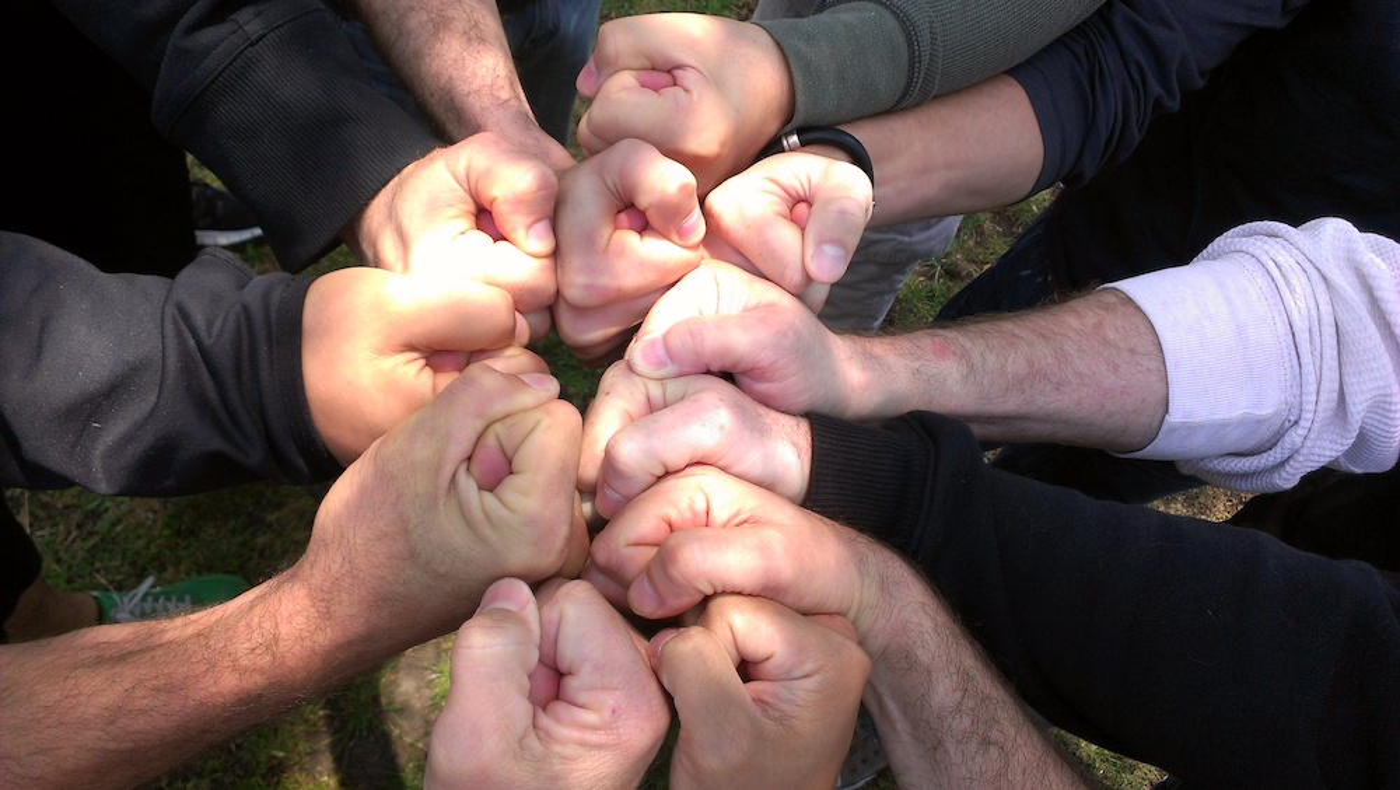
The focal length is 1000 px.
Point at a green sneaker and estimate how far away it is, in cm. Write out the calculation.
Location: (165, 598)
Opposite edges: (98, 610), (247, 584)
Apparent span = √((247 − 98)² + (610 − 584)²) = 151 px
True span ≈ 18.0 cm
Distance from the camera = focal length × true span / apparent span = 1000 × 18.0 / 151 = 119.2 cm
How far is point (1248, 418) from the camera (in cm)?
80.4
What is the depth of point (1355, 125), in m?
0.88
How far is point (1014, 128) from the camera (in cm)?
85.7
